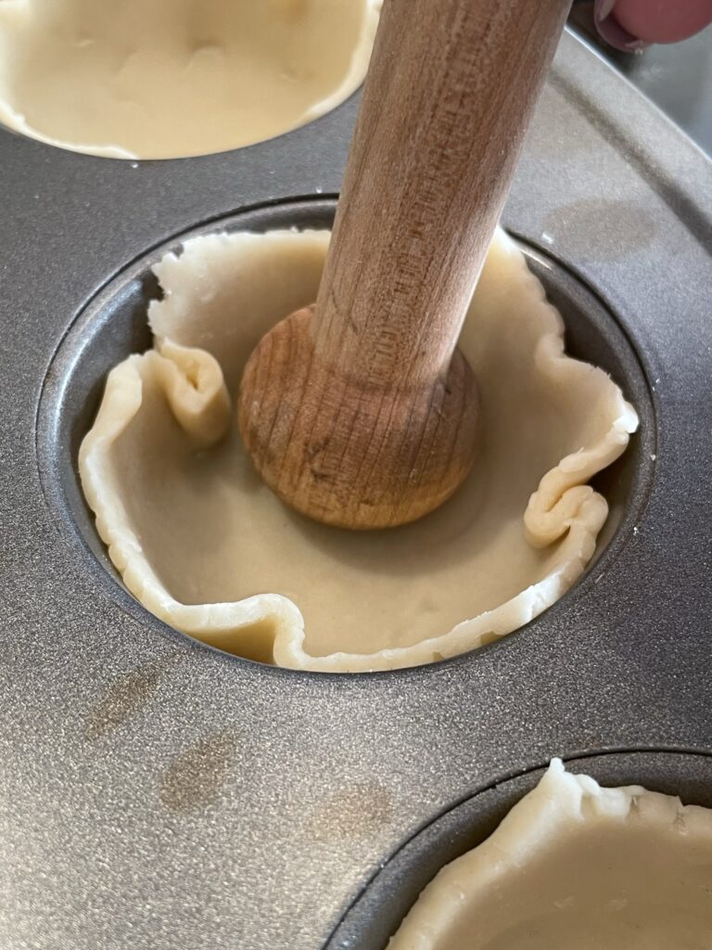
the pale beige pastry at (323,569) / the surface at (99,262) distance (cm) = 4.9
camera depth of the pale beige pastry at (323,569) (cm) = 17.8
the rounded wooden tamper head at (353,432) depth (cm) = 16.5
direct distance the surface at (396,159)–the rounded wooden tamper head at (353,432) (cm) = 3.7
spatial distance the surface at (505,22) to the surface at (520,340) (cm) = 5.7
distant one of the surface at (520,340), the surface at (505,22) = surface at (520,340)
